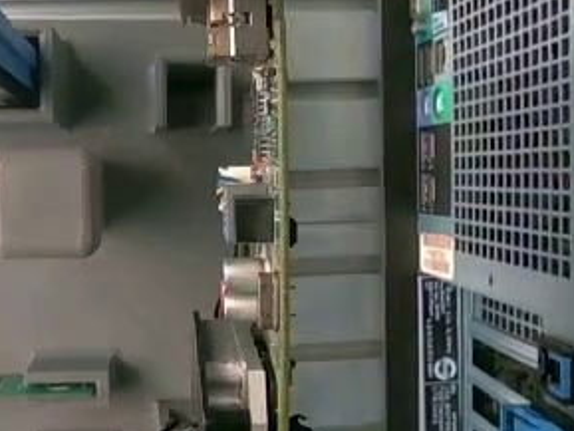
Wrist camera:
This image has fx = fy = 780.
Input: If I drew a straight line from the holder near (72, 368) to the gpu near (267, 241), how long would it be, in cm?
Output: Estimated: 21 cm.
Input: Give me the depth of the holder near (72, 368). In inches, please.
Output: Around 13 in.
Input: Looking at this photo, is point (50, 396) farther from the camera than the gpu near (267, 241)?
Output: yes
